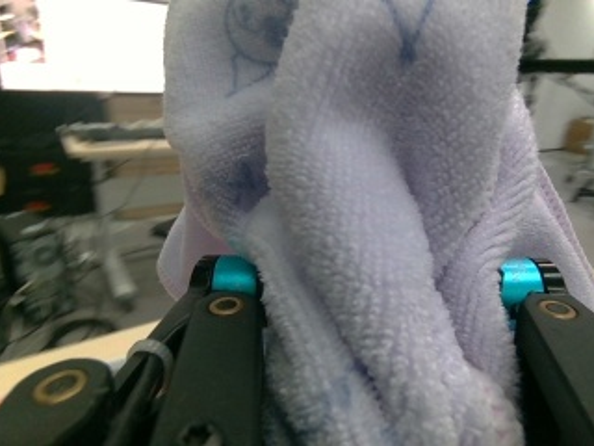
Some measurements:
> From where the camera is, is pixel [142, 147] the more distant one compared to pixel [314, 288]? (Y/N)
Y
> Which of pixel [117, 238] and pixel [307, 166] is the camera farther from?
pixel [117, 238]
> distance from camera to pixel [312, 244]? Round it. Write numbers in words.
seven centimetres
